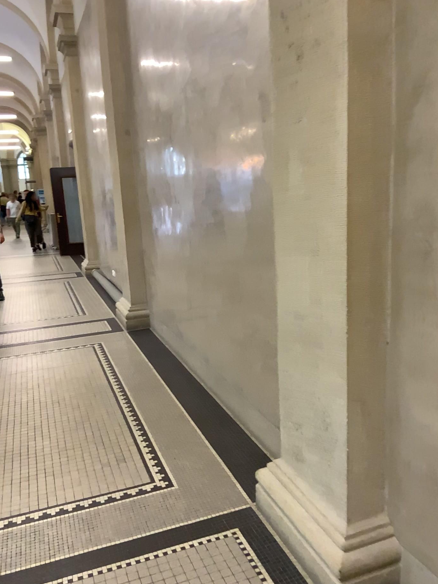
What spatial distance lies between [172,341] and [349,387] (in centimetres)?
321

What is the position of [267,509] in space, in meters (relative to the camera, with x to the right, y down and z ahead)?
(0.23, 1.00, 2.35)

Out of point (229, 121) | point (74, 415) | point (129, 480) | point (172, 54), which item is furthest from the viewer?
point (172, 54)

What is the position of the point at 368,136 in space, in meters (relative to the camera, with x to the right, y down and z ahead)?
(0.49, -0.51, 1.66)

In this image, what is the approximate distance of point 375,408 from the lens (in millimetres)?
1868

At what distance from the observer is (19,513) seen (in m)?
2.52

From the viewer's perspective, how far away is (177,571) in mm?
2092

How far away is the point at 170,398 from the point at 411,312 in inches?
97.9

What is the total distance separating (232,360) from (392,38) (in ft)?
7.27

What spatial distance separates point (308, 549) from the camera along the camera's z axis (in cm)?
202

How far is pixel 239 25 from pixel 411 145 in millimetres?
1493

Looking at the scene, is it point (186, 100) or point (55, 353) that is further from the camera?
point (55, 353)

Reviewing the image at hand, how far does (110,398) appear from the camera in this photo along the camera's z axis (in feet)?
12.7

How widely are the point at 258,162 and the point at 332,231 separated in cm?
106

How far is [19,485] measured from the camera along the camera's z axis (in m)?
2.78

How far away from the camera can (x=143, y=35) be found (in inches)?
176

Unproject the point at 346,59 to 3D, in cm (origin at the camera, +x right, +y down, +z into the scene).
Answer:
(40, -72, 158)

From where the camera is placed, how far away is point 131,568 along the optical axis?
2123mm

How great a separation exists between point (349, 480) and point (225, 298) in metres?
1.69

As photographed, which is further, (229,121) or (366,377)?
(229,121)

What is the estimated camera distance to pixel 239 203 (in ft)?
9.78

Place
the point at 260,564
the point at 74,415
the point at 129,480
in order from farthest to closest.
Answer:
1. the point at 74,415
2. the point at 129,480
3. the point at 260,564
